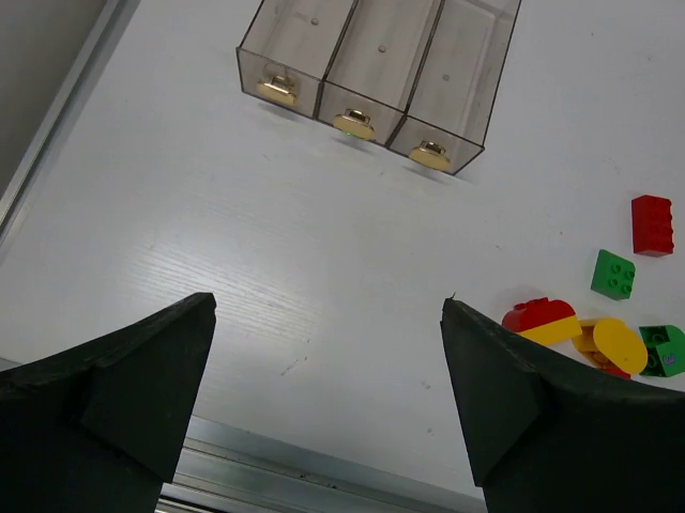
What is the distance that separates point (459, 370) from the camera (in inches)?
4.93

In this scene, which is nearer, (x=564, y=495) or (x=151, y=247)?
(x=564, y=495)

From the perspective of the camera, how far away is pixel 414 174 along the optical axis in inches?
17.10

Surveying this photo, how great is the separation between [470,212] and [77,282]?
0.38 metres

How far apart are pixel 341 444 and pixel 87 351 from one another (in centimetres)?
31.9

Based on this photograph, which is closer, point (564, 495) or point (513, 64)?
point (564, 495)

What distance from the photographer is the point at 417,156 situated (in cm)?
40.7

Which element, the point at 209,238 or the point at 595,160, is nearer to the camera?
the point at 209,238

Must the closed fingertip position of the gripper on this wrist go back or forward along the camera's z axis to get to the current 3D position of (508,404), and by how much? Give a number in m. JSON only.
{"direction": "back", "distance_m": 0.060}

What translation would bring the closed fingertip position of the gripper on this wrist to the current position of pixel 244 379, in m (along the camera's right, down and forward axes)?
(-0.080, 0.088, 0.219)

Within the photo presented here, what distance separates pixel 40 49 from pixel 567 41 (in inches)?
22.44

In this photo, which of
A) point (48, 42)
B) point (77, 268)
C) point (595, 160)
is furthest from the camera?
point (595, 160)

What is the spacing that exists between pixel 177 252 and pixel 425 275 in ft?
0.77

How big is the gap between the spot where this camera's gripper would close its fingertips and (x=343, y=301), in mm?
247

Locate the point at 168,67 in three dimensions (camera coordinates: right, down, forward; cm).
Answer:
(-17.2, -19.1, 41.3)

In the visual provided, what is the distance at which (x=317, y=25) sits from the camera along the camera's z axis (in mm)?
450

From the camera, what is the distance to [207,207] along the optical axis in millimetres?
392

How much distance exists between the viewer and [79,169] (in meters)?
0.38

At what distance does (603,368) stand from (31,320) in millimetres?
524

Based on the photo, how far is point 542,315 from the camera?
1.289 ft

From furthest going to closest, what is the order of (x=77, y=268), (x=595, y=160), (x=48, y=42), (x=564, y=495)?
(x=595, y=160), (x=48, y=42), (x=77, y=268), (x=564, y=495)

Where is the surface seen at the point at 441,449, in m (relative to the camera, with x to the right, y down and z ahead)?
(0.091, 0.174, 0.384)

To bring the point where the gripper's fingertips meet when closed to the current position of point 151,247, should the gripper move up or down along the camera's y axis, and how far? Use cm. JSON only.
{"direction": "up", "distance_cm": 2.8}

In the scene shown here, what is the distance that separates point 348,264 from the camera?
40.3 centimetres

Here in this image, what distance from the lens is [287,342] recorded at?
0.38m

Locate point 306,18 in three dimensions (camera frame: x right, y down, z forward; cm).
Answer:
(-3.9, -26.0, 44.9)

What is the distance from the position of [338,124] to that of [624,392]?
373 mm
